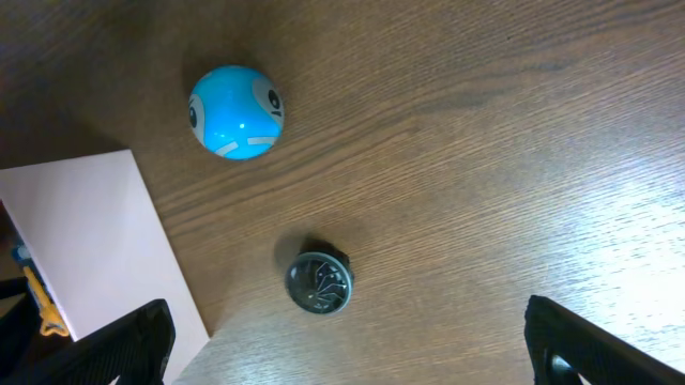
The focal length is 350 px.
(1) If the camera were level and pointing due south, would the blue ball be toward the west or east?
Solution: east
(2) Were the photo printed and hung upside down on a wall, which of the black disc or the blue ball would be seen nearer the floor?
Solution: the blue ball
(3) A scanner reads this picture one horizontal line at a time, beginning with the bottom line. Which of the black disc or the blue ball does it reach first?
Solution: the black disc
